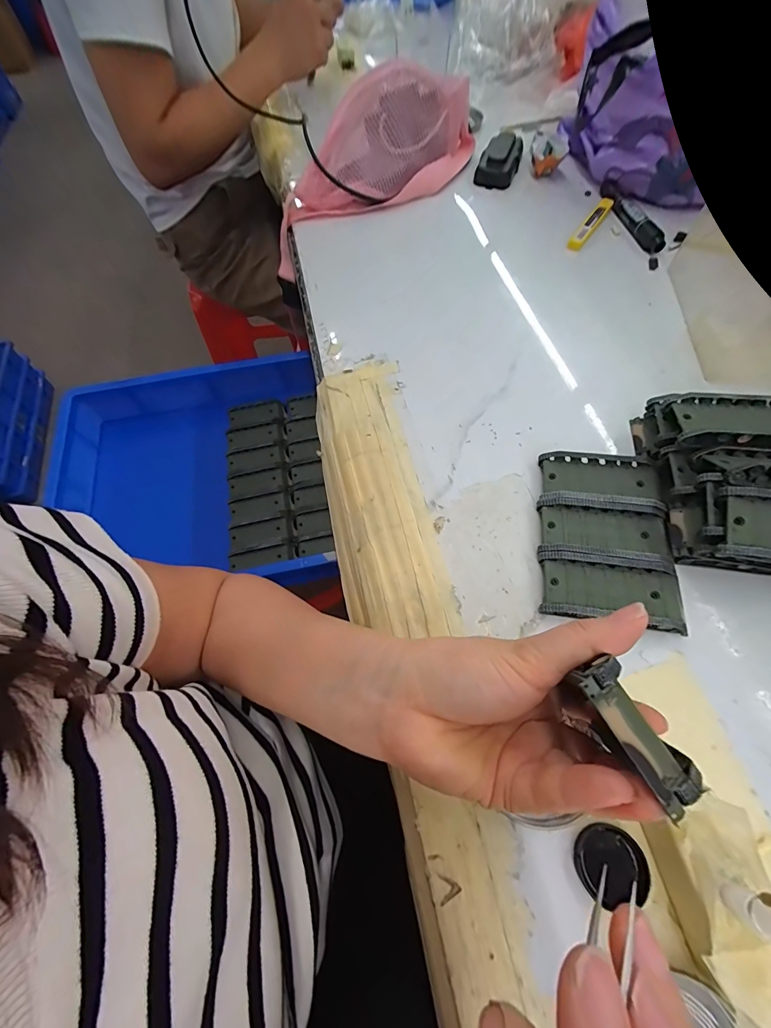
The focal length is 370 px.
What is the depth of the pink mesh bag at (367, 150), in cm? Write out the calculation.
Edges: (466, 78), (283, 279)
Actual size across the line of sight: about 35.8 cm
Size in the image = sqrt((466 - 283)^2 + (279 - 78)^2) = 272 px
Depth = focal length * actual size / size in the image = 370 * 35.8 / 272 = 48.7 cm
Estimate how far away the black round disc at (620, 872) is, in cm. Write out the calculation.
Edges: (610, 824), (610, 911)
Actual size across the line of sight: about 4.8 cm
Size in the image = 911 - 824 = 87 px
Depth = focal length * actual size / size in the image = 370 * 4.8 / 87 = 20.4 cm
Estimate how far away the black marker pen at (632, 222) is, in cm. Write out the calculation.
Edges: (602, 182), (662, 250)
Actual size across the line of sight: about 11.1 cm
Size in the image = sqrt((662 - 602)^2 + (250 - 182)^2) = 91 px
Depth = focal length * actual size / size in the image = 370 * 11.1 / 91 = 45.1 cm
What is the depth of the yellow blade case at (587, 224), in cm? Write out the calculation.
Edges: (612, 198), (570, 250)
Actual size across the line of sight: about 8.1 cm
Size in the image = sqrt((612 - 570)^2 + (250 - 198)^2) = 67 px
Depth = focal length * actual size / size in the image = 370 * 8.1 / 67 = 44.7 cm
